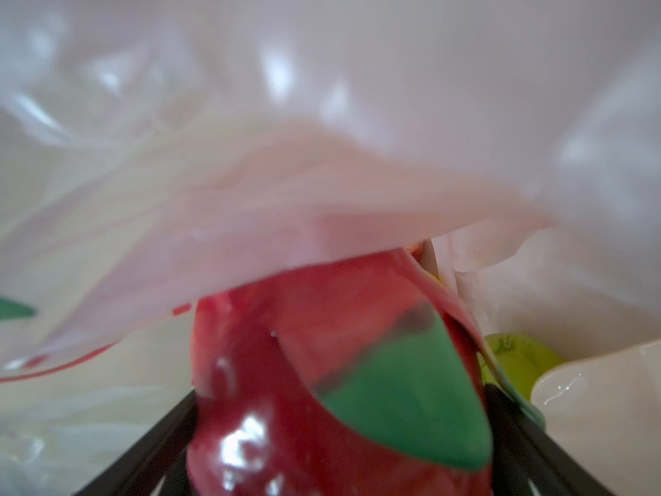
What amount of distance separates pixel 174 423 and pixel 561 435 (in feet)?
0.59

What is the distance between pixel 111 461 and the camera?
20.7cm

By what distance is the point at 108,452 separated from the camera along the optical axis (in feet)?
0.69

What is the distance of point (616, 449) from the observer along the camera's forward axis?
5.23 inches

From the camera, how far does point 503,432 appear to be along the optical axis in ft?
0.26

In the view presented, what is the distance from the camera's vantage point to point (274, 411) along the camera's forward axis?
0.07 meters

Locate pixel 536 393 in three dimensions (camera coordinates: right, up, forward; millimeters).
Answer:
(104, -68, 135)

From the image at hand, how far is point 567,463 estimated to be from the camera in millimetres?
62

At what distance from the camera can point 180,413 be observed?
3.21 inches

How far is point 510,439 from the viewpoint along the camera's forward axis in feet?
0.25

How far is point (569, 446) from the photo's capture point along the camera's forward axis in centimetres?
13.9

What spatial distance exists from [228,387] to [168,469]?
0.03 m

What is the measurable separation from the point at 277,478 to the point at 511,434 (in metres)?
0.06

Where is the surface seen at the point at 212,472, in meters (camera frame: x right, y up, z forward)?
(-0.026, -0.047, 0.065)

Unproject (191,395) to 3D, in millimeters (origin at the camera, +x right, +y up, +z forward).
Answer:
(-42, -42, 88)
